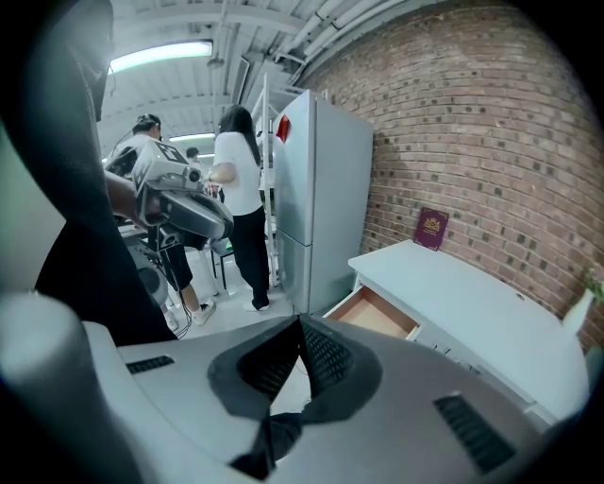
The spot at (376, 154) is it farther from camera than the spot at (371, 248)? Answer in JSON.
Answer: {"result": false}
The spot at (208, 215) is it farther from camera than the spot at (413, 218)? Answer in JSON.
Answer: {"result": false}
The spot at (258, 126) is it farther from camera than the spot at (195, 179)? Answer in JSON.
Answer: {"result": true}
